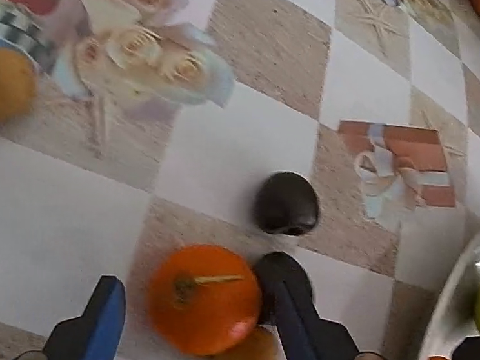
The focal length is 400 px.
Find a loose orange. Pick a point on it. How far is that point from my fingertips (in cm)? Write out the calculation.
Where the fingertips would meet: pixel (196, 284), depth ≈ 13.1 cm
Loose orange: pixel (205, 299), depth ≈ 11.4 cm
Forward = object depth - fingertip depth = 11.4 - 13.1 = -1.7 cm
Right of the fingertips ≈ 0.3 cm
Down from the fingertips ≈ 0.0 cm
Total distance = √(forward² + right² + down²) = √((-1.7)² + 0.3² + 0.0²) = 1.7 cm
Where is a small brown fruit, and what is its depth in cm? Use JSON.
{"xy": [247, 358], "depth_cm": 12.5}
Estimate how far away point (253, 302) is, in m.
0.121
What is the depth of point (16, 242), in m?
0.125
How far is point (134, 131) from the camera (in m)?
0.149
